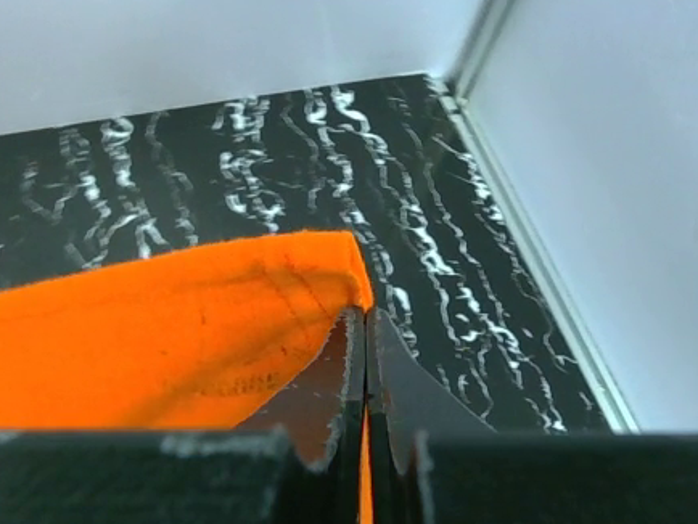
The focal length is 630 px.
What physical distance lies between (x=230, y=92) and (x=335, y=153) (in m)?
0.136

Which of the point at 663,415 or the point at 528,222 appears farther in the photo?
the point at 528,222

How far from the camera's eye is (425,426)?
0.083 meters

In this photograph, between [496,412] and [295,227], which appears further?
[295,227]

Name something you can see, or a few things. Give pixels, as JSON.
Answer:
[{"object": "orange cloth", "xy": [92, 341]}]

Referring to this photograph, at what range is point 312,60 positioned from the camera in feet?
2.310

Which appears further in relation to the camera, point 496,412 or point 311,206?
point 311,206

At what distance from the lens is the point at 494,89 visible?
2.433 feet

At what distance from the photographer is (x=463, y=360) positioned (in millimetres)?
615

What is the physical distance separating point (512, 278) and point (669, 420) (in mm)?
203

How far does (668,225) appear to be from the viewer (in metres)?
0.545

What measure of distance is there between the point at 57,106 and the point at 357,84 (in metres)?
0.333

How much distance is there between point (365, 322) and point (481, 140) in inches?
25.84

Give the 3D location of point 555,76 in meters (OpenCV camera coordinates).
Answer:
(0.213, -0.192, 0.636)

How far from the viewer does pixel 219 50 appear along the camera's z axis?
0.645 meters

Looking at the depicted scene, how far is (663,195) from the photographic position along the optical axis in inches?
21.39

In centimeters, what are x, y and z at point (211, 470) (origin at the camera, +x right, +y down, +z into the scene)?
(-0.7, 1.1, 3.4)

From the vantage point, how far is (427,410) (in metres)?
0.088
